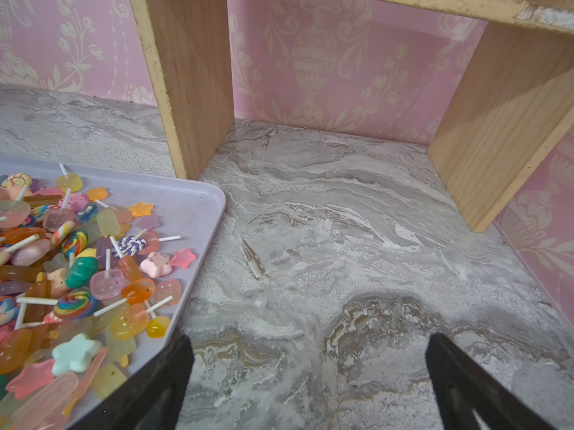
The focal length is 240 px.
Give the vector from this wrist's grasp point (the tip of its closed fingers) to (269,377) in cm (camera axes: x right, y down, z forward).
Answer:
(-2.1, 6.1, 8.4)

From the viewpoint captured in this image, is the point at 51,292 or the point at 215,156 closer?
the point at 51,292

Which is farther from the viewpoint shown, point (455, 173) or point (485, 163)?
point (455, 173)

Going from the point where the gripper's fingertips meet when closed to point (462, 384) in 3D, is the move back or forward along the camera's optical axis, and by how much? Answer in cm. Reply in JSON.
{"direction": "back", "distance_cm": 2.5}

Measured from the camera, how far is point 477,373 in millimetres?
68

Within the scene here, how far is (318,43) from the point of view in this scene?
414mm

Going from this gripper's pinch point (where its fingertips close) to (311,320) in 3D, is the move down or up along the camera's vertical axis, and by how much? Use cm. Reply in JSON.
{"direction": "down", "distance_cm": 3.7}

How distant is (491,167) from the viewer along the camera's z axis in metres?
0.280

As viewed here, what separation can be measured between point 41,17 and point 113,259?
0.490 meters

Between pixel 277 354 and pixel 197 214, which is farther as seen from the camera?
pixel 197 214

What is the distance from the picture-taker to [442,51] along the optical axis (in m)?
0.400

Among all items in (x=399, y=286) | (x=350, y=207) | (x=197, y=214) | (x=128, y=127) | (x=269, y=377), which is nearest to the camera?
(x=269, y=377)

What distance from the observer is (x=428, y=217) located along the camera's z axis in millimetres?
317

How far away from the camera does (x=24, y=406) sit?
15.6 cm

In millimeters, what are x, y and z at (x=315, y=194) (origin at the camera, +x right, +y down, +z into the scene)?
(41, -28, 333)

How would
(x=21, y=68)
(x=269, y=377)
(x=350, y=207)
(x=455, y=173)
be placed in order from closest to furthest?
(x=269, y=377) → (x=350, y=207) → (x=455, y=173) → (x=21, y=68)

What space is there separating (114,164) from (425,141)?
568 mm

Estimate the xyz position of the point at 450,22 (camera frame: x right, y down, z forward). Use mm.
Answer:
(272, -298, 374)

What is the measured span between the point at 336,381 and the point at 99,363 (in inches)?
6.43

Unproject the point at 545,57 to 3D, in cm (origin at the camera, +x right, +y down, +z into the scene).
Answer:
(26.5, -15.0, 22.3)

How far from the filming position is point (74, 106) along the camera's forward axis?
17.43 inches

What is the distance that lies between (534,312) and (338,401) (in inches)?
8.83

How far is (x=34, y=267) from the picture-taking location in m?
0.203

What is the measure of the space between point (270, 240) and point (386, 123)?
38.0 cm

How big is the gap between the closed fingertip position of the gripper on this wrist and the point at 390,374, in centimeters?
13.3

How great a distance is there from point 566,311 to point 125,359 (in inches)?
18.65

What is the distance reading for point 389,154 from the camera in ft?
1.403
